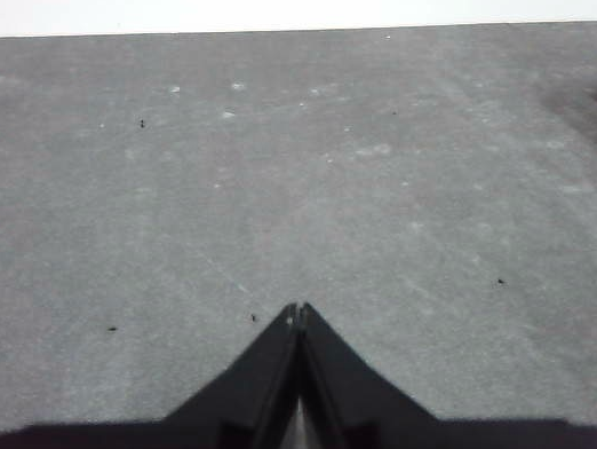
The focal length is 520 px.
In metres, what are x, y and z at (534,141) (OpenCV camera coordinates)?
(0.205, -0.072, 0.453)

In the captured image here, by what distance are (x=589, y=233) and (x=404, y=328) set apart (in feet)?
0.534

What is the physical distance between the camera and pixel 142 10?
663mm

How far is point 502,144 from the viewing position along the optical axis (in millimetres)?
448

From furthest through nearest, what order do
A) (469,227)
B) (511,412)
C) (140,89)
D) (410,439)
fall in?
(140,89), (469,227), (511,412), (410,439)

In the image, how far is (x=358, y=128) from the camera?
18.36 inches

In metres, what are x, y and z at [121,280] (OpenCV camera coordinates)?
(-0.102, 0.032, 0.300)

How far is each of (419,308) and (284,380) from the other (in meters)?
0.198

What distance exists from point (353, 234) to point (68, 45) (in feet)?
1.595

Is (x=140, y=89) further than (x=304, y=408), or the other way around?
(x=140, y=89)

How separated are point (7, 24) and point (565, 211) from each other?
66.1 cm

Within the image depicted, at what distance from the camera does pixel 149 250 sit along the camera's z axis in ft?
1.055

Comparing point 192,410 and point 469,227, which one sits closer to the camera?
point 192,410

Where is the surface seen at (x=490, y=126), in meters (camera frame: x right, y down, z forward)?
(0.176, -0.090, 0.477)

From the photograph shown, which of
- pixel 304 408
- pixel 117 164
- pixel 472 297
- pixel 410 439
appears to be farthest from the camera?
pixel 117 164

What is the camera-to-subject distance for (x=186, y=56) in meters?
0.610

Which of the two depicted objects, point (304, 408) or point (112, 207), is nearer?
point (304, 408)

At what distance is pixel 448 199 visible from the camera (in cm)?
37.6

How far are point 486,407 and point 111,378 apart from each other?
0.173 metres

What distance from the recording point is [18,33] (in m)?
0.654

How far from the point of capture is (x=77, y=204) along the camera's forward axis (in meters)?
0.359

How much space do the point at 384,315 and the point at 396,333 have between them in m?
0.014

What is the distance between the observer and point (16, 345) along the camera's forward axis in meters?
0.260
